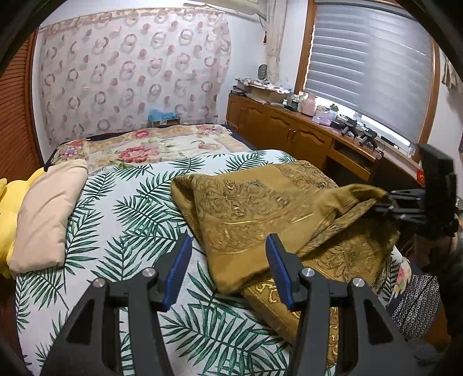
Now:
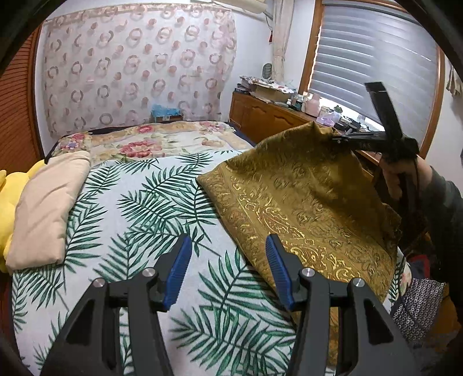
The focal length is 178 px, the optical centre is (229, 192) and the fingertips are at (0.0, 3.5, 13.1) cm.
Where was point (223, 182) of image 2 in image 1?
[216, 186]
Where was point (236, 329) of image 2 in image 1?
[223, 326]
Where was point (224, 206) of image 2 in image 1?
[217, 209]
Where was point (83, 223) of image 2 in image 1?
[82, 228]
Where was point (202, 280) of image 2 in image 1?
[191, 280]
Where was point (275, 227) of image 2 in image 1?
[269, 228]
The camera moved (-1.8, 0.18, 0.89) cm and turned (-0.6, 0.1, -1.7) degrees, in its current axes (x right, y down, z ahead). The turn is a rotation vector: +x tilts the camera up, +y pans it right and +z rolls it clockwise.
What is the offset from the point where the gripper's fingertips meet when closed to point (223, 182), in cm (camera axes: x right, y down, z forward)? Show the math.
Match in image 1: (216, 186)
Lens distortion: small
Without the rotation = (216, 186) rotated by (0.6, -0.1, 1.7) degrees = (216, 184)
Parallax in x = 216 - 223 = -7 px, too small to triangulate
Depth by eye: about 28.8 cm
Right of the camera: about -1.1 cm
Down from the camera: about -1.5 cm
Offset = (right, down, depth) - fingertips = (-1.1, -1.5, 28.8) - (0.0, 3.5, 13.1) = (-1.1, -5.0, 15.7) cm
Between the fingers? no
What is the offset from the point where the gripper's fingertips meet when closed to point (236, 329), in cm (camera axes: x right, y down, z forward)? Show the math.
Match in image 1: (223, 326)
Lens distortion: too large to triangulate
Depth by eye: about 14.1 cm
Right of the camera: about 0.7 cm
Down from the camera: about 13.8 cm
Offset = (right, down, depth) - fingertips = (0.7, 13.8, 14.1) - (0.0, 3.5, 13.1) = (0.7, 10.3, 1.0) cm
Between the fingers? no
